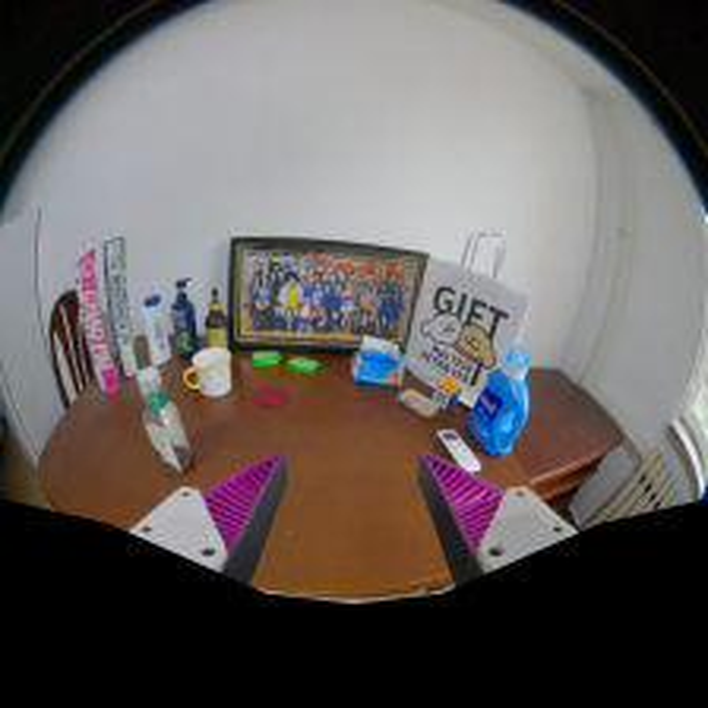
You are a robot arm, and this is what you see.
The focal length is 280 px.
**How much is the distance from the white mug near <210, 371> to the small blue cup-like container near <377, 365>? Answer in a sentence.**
The straight-line distance between the white mug near <210, 371> and the small blue cup-like container near <377, 365> is 424 mm.

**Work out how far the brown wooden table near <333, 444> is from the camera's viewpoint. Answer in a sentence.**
The depth of the brown wooden table near <333, 444> is 539 mm.

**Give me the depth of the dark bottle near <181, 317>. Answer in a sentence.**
Along the camera's viewing axis, the dark bottle near <181, 317> is 652 mm out.

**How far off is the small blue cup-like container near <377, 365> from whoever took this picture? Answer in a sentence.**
From the viewpoint of this photo, the small blue cup-like container near <377, 365> is 736 mm away.

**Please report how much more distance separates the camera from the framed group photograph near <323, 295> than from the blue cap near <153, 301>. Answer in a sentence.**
From the camera, the framed group photograph near <323, 295> is more distant than the blue cap near <153, 301> by 218 mm.

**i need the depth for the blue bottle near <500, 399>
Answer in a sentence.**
The range from the camera to the blue bottle near <500, 399> is 528 mm.

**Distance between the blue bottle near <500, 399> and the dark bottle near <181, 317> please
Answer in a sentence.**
From the blue bottle near <500, 399> to the dark bottle near <181, 317> it is 827 mm.

